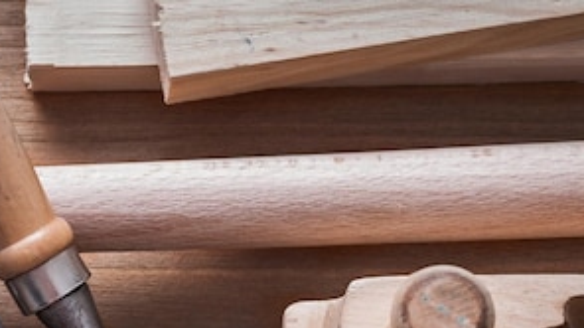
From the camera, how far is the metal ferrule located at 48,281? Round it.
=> 53 centimeters.
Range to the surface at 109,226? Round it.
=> 54 centimeters.
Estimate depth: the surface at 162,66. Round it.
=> 55 centimeters.
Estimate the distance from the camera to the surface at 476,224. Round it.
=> 55 centimeters.
